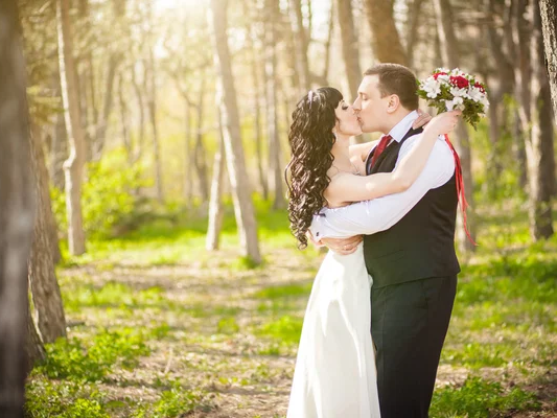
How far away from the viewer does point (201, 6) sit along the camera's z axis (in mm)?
26121

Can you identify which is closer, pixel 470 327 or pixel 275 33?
pixel 470 327

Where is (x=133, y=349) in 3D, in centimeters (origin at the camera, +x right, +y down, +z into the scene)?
(-164, 159, 760)

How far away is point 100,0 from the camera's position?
68.3 feet

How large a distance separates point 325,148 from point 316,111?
237mm

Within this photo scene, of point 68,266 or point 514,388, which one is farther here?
point 68,266

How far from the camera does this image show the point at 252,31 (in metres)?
25.6

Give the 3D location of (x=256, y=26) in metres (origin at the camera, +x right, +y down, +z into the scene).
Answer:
(-0.83, -6.89, 25.36)

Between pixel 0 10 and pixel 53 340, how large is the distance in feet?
16.6

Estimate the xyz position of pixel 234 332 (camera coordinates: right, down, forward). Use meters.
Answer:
(-0.59, 1.68, 9.11)

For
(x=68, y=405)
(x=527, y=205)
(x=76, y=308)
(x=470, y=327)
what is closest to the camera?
(x=68, y=405)

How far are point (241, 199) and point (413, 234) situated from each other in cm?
1092

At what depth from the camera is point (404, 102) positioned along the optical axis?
4.05 m

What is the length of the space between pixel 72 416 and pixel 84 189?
1596 centimetres

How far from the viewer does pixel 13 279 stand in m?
3.07

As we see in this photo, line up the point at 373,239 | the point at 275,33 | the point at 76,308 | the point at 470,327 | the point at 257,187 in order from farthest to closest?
the point at 257,187 > the point at 275,33 > the point at 76,308 > the point at 470,327 > the point at 373,239

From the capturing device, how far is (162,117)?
47.1 metres

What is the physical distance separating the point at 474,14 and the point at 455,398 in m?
16.2

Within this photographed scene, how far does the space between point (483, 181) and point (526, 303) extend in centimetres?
352

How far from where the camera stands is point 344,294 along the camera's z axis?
4.17 m

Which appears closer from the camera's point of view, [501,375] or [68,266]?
[501,375]

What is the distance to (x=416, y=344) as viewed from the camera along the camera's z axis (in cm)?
386

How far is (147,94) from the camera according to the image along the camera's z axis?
31066 mm
